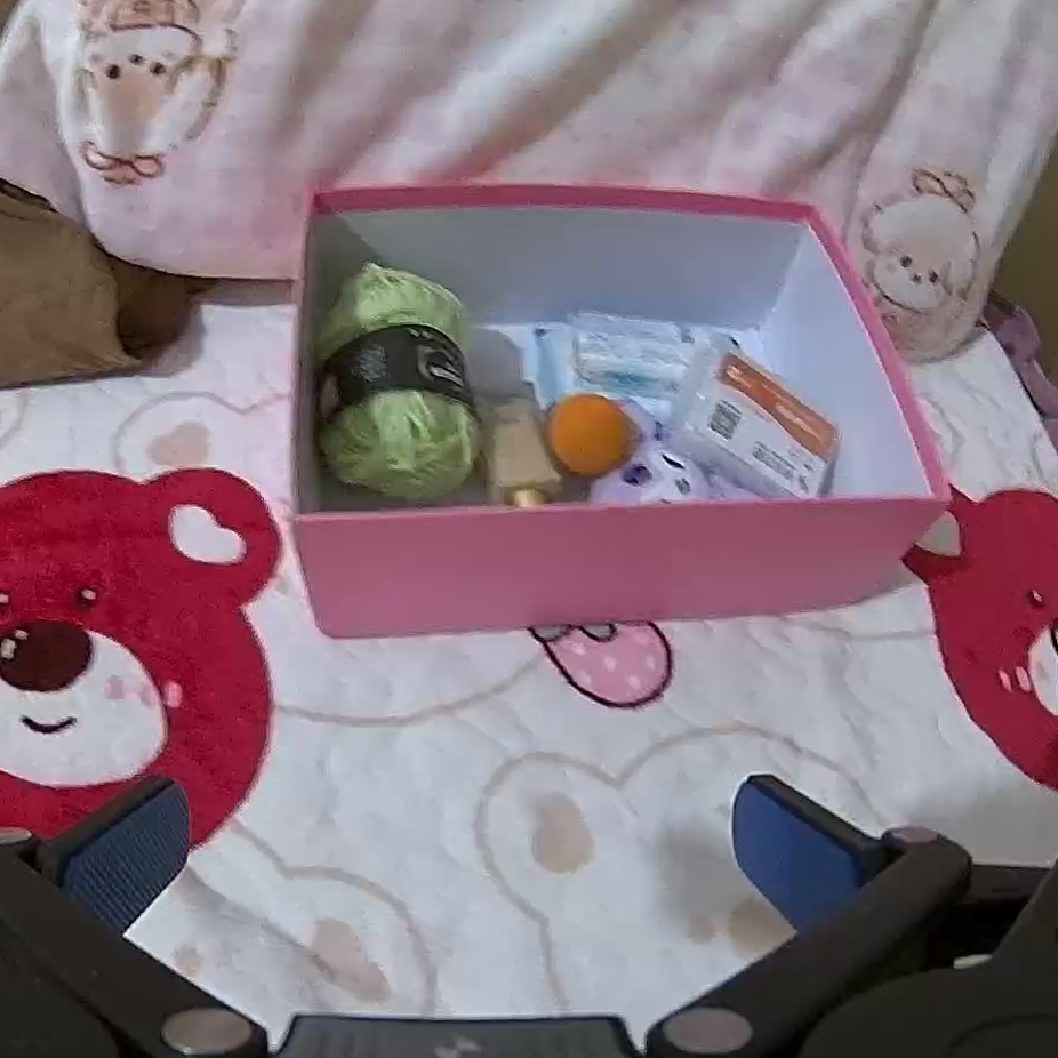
**Question:** Suppose the orange ball is pushed on its right side, camera view. Does it slide toward the orange-and-white packet at 764,426?
**Answer:** No

**Question:** After a horizontal flip of the picture, would the orange-and-white packet at 764,426 sit further to the left or right than the orange ball?
**Answer:** Left

